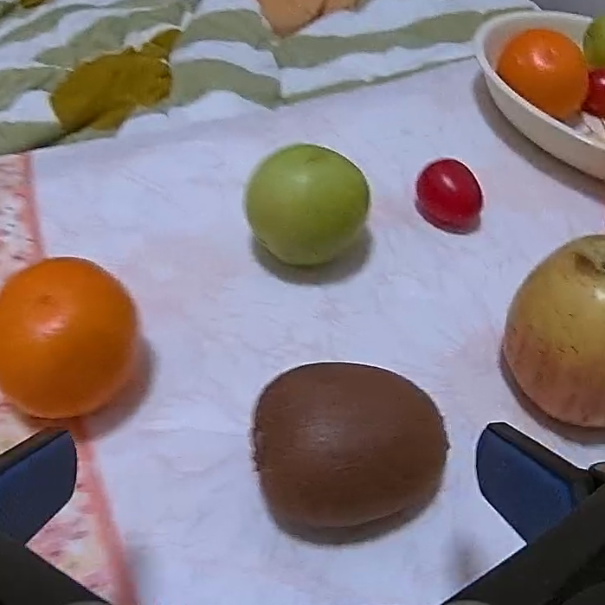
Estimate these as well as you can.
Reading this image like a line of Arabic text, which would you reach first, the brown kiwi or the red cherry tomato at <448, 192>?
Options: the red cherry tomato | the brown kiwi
the red cherry tomato

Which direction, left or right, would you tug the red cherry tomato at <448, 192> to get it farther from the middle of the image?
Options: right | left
right

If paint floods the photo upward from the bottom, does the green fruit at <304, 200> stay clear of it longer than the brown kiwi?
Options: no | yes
yes

